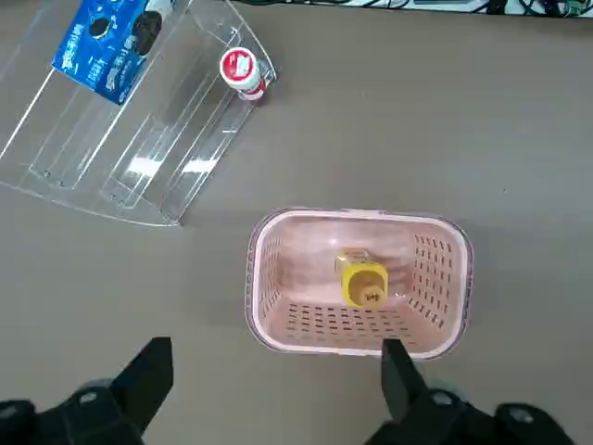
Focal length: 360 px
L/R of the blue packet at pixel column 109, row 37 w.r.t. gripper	Left.
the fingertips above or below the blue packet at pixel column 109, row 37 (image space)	Below.
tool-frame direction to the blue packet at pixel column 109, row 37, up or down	Up.
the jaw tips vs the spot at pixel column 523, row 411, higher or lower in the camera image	Higher.
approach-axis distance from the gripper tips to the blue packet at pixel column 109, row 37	250 millimeters.
